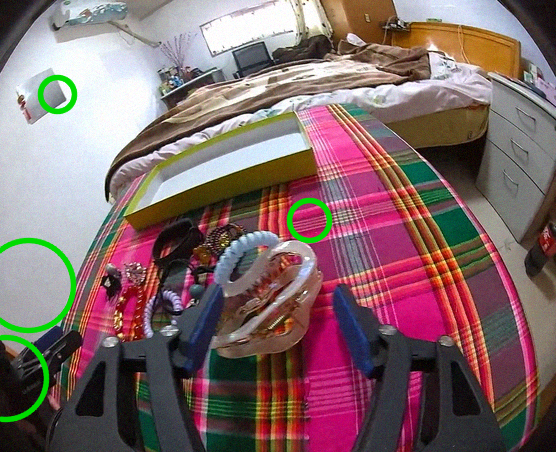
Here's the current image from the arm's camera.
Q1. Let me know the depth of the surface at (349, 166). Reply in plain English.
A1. 23.1 centimeters or so.

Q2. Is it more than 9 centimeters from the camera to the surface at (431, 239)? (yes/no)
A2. Yes.

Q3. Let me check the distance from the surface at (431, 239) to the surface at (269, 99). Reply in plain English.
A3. I get 78.7 centimeters.

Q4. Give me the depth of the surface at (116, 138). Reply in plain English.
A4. 138.4 centimeters from the camera.

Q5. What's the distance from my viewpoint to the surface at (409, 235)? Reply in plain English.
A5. Somewhere near 15.1 centimeters.

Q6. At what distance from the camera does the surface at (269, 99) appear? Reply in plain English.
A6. It's about 72.8 centimeters away.

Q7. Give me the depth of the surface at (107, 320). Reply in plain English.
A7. Depth: 17.9 centimeters.

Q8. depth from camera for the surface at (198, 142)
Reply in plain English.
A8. Approximately 68.3 centimeters.

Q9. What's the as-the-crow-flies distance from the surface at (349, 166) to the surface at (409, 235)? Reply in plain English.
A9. Around 11.3 centimeters.

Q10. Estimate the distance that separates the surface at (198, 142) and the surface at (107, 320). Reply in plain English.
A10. Around 65.2 centimeters.

